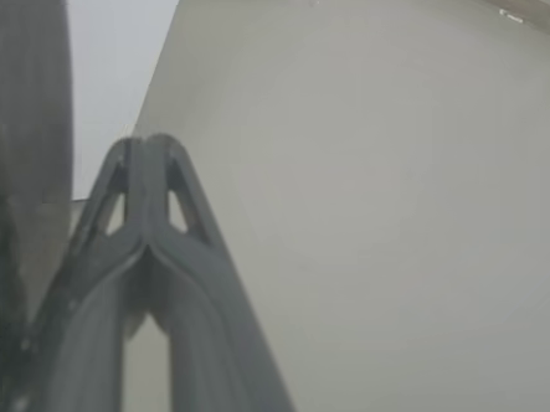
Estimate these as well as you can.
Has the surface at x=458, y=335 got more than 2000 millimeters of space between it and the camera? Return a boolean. false
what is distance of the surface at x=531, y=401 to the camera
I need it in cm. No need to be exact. approximately 84 centimeters
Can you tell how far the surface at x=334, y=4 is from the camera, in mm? approximately 1384 millimeters
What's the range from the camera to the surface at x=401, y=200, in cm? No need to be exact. approximately 100 centimeters
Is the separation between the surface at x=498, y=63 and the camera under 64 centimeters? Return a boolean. false
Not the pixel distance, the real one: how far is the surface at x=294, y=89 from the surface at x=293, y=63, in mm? approximately 82 millimeters
